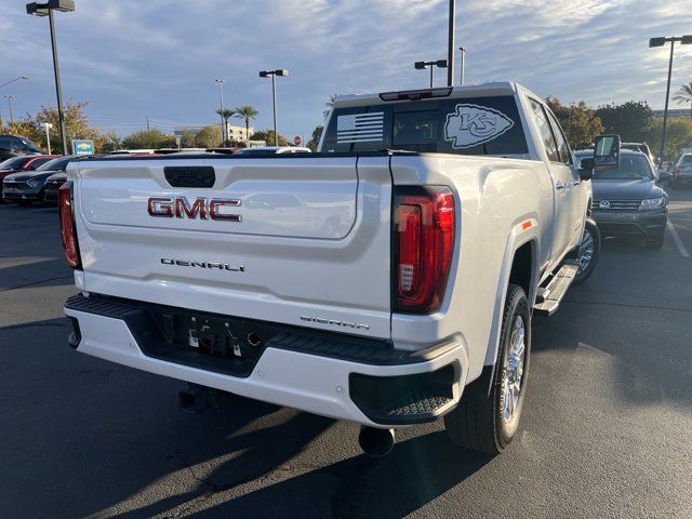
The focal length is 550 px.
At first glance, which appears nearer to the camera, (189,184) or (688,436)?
(189,184)

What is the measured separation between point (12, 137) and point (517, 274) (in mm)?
28333

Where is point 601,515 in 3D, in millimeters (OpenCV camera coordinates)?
(1202, 1202, 2590)

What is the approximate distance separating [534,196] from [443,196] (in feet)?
4.69

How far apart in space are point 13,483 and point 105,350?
2.73 feet

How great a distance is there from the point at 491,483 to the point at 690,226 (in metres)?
11.9

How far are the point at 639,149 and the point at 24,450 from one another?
14.4 metres

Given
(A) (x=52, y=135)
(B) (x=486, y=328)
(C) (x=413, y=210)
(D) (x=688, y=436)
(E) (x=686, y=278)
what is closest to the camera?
(C) (x=413, y=210)

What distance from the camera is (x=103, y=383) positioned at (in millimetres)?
4133

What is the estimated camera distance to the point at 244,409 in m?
3.74

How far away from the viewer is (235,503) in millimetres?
2734

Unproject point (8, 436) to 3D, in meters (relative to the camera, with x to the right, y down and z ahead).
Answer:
(-2.08, 1.09, 3.39)

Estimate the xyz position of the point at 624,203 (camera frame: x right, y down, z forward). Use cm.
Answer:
(463, -93, 916)

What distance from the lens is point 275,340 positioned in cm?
241

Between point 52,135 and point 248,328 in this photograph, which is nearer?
point 248,328

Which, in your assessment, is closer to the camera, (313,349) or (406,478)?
(313,349)

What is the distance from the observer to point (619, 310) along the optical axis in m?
5.83

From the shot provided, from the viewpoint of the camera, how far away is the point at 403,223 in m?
2.14

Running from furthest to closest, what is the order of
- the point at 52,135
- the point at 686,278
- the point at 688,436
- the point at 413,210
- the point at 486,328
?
the point at 52,135 > the point at 686,278 > the point at 688,436 > the point at 486,328 > the point at 413,210

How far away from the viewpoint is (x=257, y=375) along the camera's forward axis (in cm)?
246

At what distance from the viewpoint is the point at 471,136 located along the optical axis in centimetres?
451

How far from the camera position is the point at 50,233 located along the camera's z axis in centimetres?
1234

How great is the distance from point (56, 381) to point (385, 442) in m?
2.95
